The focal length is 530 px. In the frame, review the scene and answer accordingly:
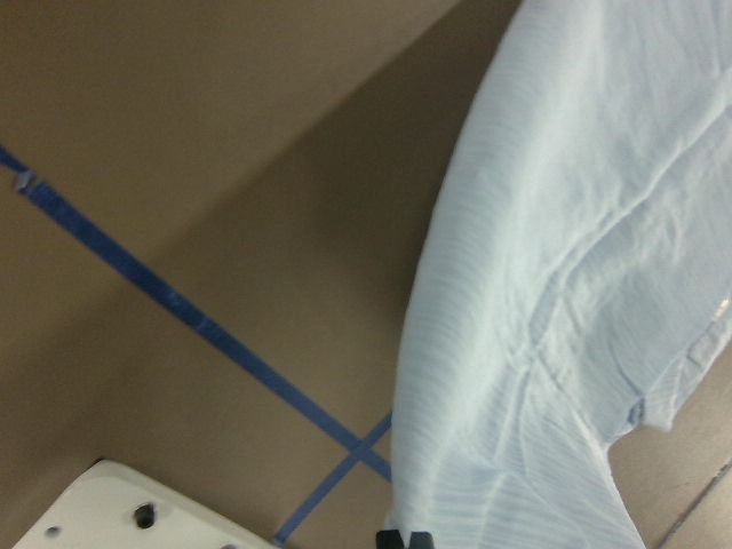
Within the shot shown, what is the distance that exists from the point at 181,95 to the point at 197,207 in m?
0.047

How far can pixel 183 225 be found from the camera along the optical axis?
0.235 m

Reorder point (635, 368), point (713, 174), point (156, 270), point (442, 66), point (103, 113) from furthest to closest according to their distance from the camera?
point (635, 368) → point (713, 174) → point (442, 66) → point (156, 270) → point (103, 113)

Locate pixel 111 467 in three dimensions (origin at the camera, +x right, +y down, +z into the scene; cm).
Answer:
(-12.3, 9.1, 25.5)

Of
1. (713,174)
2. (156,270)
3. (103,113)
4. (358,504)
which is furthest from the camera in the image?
(713,174)

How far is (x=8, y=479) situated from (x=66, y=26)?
0.197m

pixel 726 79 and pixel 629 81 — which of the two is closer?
pixel 629 81

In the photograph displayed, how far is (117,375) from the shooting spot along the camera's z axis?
0.244 meters

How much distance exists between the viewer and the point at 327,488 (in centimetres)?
31.9

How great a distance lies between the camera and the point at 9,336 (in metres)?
0.220

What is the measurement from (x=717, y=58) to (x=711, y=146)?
5.6 centimetres

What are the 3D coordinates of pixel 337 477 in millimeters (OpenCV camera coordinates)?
(-17, 120, 320)

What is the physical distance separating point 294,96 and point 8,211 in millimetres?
124

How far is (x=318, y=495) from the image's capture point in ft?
1.045

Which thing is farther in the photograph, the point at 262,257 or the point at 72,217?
the point at 262,257

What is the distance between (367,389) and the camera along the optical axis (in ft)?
1.001

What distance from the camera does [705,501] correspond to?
0.534 meters

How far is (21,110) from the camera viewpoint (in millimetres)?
196

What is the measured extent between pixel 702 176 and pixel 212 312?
0.329m

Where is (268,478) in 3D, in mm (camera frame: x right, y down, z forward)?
(-55, 113, 299)

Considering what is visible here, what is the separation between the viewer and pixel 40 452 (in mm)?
241

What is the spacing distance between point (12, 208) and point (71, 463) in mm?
122

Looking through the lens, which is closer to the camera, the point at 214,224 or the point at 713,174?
the point at 214,224
